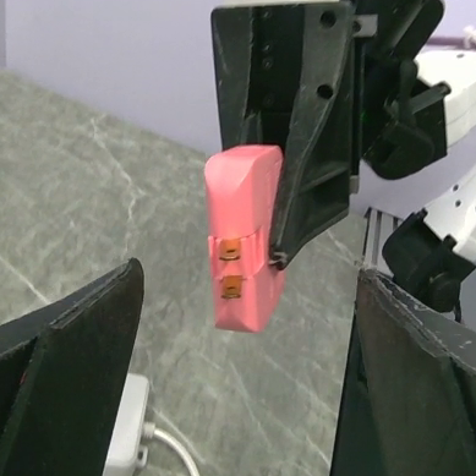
<question>distance left right from fingers to the power strip at <126, 455>, in cm? Round it. Tell me briefly.</question>
<answer>Approximately 9 cm to the left.</answer>
<question>How far in the gripper's pointing direction does the pink plug lie beyond the fingertips, in cm? Round it. Tell me briefly.</question>
<answer>The pink plug is 3 cm ahead.</answer>
<question>How far is the power strip at <126, 455> from where the picture was taken, in cm? Round it. Tell me briefly.</question>
<answer>The power strip at <126, 455> sits about 34 cm away.</answer>
